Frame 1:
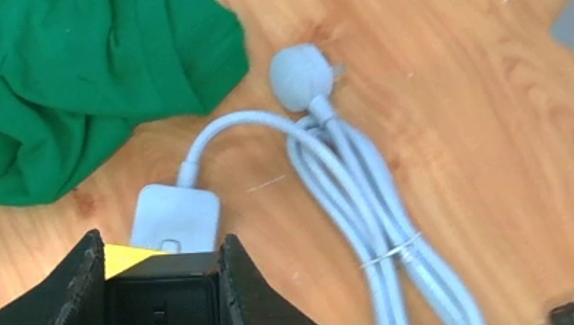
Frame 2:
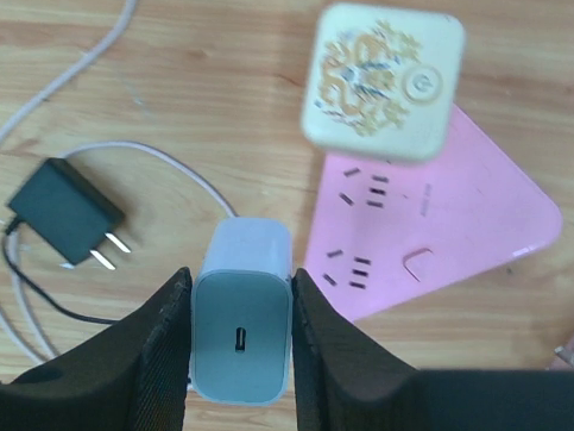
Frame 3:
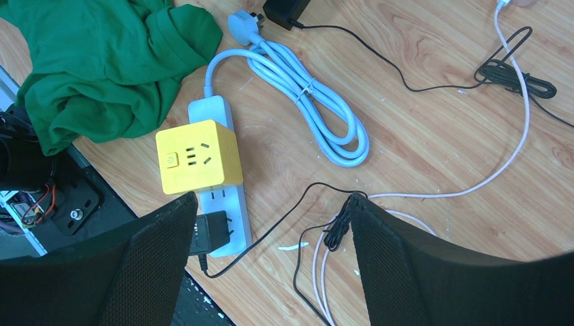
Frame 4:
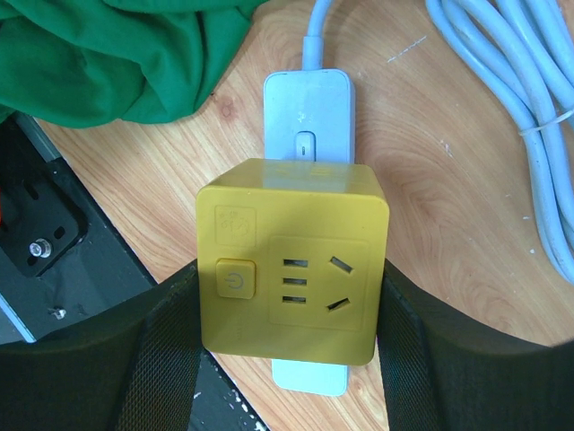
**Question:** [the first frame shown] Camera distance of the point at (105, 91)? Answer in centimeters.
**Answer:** 33.8

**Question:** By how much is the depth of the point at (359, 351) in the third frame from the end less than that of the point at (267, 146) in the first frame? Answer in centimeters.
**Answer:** 28.0

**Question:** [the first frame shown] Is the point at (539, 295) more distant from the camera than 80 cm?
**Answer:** Nope.

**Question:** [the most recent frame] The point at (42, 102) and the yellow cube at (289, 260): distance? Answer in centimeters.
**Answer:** 17.2

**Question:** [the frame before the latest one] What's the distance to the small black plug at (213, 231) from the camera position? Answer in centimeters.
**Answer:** 27.1

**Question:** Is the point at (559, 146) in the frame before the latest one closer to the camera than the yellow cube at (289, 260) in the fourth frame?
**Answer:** Nope.

